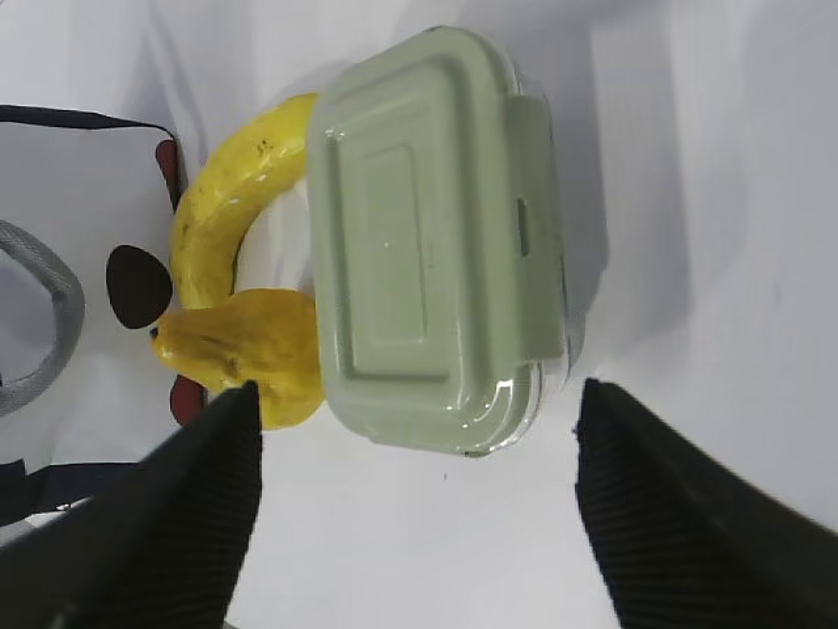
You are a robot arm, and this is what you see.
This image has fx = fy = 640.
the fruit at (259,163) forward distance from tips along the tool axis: 24 centimetres
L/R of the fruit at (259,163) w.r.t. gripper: left
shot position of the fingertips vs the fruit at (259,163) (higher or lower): lower
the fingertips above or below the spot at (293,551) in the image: above
